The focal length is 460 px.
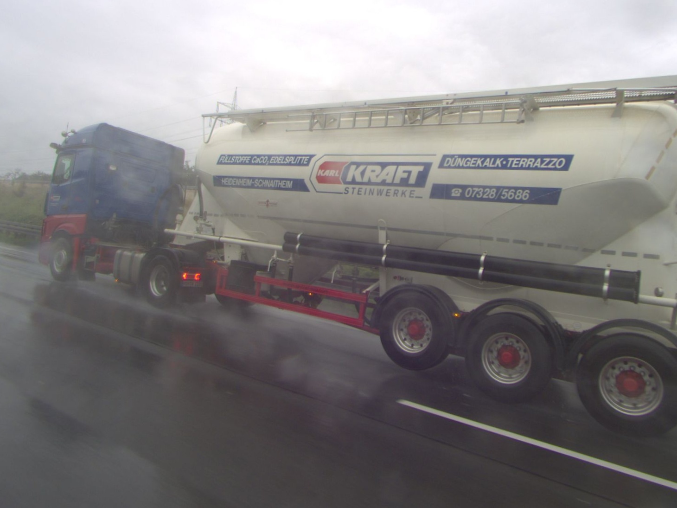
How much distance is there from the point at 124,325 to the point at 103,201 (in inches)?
107

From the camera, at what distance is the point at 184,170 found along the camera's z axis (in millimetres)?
11929

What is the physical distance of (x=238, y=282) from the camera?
8.66 meters

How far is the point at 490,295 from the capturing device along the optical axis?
604 centimetres

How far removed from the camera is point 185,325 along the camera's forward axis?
26.6 feet

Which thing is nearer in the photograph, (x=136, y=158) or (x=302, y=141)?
(x=302, y=141)

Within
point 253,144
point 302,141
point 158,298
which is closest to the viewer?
point 302,141

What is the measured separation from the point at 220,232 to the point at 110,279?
3.02 m

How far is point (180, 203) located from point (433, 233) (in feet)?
25.5

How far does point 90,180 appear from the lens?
10631 mm

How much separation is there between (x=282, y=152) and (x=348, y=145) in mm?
1286

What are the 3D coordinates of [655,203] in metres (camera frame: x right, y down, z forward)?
(3.45, -0.53, 4.81)

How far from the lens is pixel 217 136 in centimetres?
879

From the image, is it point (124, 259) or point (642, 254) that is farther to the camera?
point (124, 259)

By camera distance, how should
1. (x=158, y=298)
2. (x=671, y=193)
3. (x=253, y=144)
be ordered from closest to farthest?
(x=671, y=193), (x=253, y=144), (x=158, y=298)

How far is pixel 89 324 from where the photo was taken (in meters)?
10.4

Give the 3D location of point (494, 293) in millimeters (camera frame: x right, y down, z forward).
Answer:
(2075, 506, 5987)

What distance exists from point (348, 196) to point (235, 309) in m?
3.19

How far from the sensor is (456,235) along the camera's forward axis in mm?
6039

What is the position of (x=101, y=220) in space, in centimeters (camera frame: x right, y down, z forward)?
(-530, -72, 1056)

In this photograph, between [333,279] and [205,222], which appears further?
[205,222]

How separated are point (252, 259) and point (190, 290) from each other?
1687 mm

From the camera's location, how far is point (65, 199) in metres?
11.4
